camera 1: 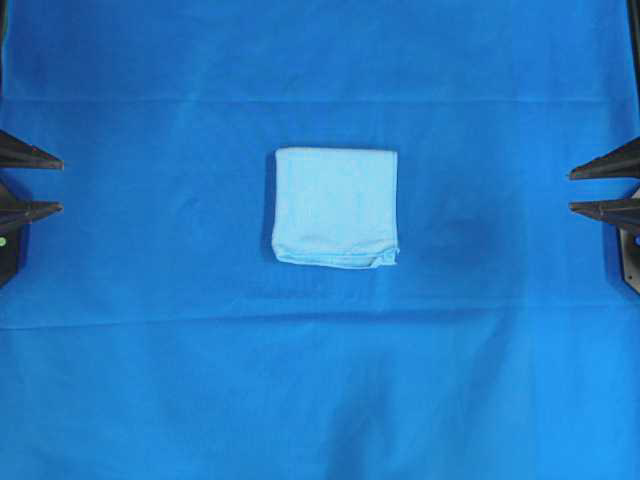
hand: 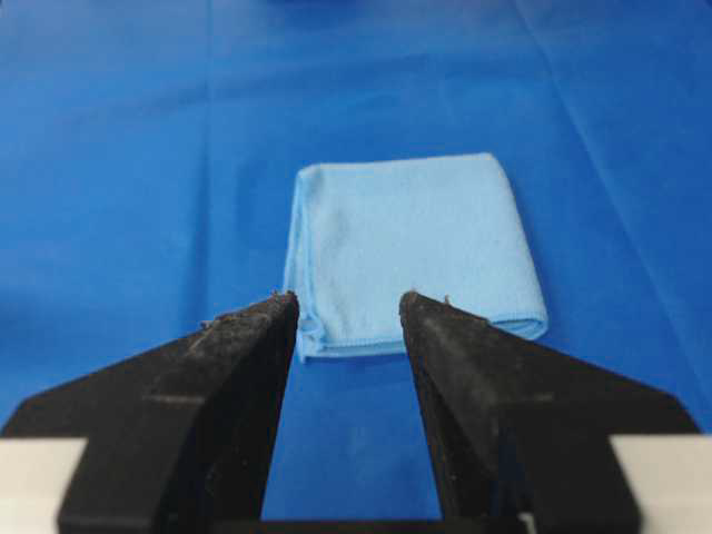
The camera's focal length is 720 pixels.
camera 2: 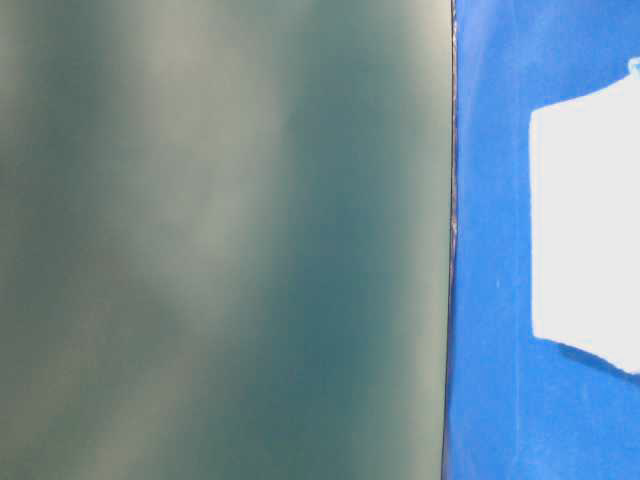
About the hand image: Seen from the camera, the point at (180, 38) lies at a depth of 25.9 in.
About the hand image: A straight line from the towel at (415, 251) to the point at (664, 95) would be 10.6 in long.
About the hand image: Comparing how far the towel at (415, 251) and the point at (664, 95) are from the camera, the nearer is the towel at (415, 251).
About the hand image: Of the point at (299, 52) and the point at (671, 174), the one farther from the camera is the point at (299, 52).
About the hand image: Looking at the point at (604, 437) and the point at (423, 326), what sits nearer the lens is the point at (604, 437).
